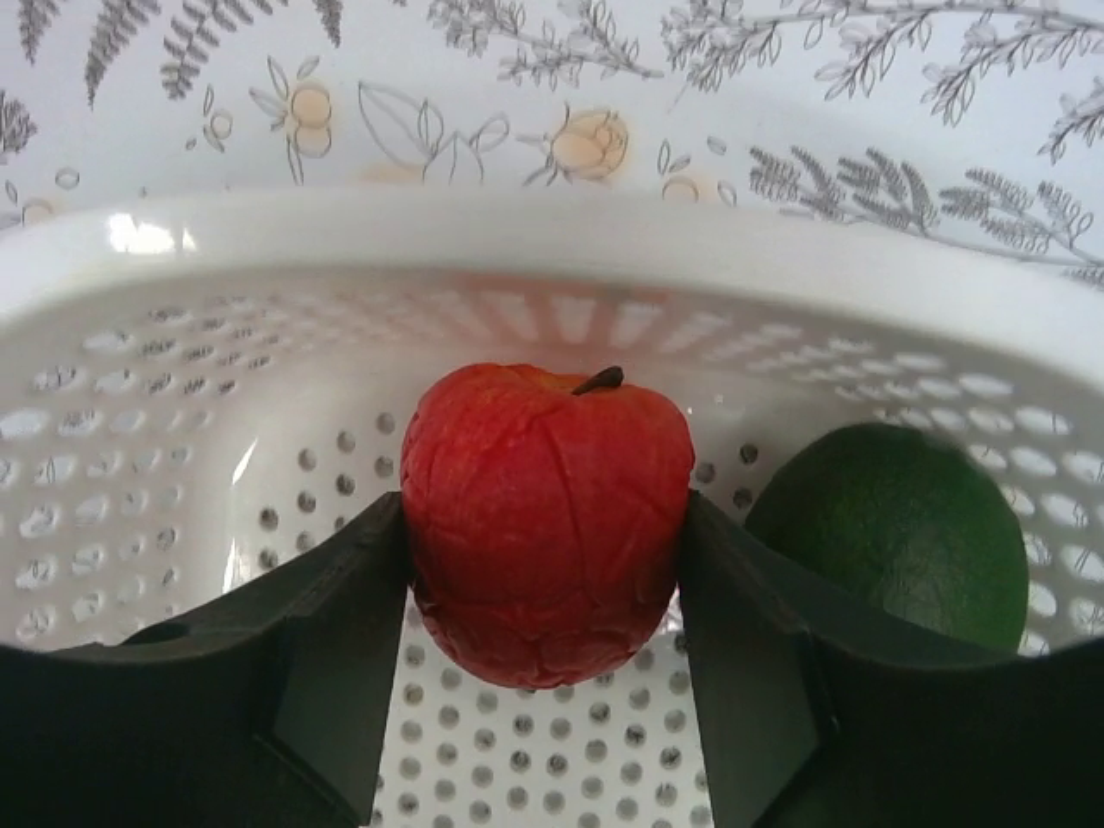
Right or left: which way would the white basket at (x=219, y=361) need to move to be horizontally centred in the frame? right
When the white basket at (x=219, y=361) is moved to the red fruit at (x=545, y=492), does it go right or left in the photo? right
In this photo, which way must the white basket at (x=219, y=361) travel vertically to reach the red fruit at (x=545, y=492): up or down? down
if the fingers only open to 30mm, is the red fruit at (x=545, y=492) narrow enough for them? no
